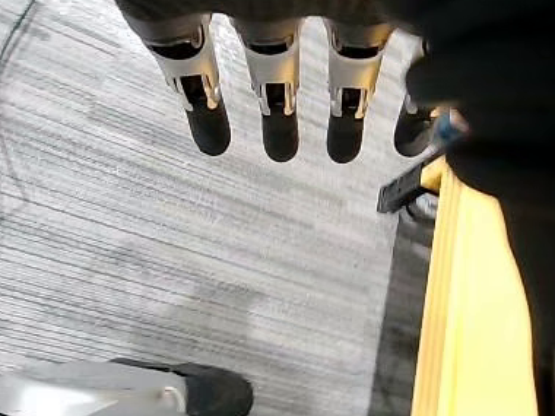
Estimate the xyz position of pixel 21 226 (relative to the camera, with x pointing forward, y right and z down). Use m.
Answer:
(0.543, -0.299, 0.023)

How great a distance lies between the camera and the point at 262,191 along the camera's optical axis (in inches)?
25.48

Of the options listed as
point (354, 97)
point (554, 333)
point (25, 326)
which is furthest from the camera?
point (25, 326)

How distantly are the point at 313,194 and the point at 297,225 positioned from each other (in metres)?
0.057

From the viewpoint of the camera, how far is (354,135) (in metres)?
0.187

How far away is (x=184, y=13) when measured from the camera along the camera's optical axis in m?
0.095

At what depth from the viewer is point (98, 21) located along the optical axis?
0.646m

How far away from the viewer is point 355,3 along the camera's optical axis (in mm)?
87

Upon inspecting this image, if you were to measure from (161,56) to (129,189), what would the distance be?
0.481m

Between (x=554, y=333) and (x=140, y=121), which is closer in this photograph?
(x=554, y=333)

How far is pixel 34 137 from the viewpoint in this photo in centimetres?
57.6

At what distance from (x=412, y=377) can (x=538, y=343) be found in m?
0.645

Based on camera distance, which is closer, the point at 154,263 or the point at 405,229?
the point at 154,263

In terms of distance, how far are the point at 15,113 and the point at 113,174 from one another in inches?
5.33

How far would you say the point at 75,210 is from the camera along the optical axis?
0.561 meters

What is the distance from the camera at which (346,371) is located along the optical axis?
61.2cm

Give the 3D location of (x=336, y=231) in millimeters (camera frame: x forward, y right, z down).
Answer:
(668, 92, 36)

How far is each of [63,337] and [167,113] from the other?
12.48 inches

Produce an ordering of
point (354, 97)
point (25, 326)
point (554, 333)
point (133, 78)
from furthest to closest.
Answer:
point (133, 78) → point (25, 326) → point (354, 97) → point (554, 333)

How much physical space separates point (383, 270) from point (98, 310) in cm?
40.2

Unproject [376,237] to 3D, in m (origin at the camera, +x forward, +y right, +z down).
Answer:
(0.688, 0.158, 0.047)

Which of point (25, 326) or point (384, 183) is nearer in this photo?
point (25, 326)

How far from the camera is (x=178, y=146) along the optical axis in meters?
0.626
